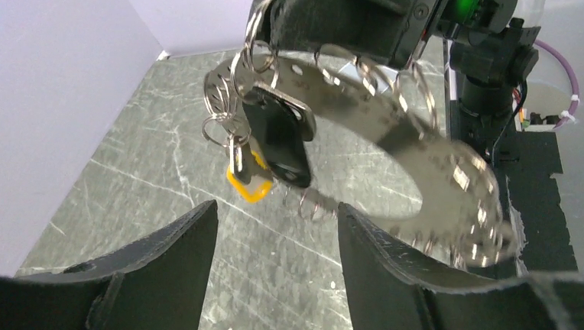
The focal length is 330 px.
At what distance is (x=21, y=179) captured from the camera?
0.590 metres

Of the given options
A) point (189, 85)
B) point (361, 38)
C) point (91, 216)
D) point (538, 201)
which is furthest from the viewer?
point (189, 85)

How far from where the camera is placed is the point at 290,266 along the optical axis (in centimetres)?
43.6

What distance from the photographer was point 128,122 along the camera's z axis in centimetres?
74.4

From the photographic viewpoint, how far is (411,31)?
15.0 centimetres

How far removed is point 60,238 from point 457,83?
2.426 ft

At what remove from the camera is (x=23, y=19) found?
0.590m

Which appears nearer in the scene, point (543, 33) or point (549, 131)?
point (549, 131)

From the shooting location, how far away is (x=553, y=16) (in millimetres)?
548

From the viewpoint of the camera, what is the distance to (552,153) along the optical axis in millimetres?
415

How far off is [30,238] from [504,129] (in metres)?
0.813

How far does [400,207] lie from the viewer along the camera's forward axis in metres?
0.438

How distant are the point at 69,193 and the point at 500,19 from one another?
75.5 centimetres

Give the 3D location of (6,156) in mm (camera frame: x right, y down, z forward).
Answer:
(-499, -15, 568)

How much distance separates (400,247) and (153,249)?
69mm

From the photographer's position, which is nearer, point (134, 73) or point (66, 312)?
point (66, 312)

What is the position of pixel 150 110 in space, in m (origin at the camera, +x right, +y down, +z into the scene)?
(-0.323, -0.124, 0.749)
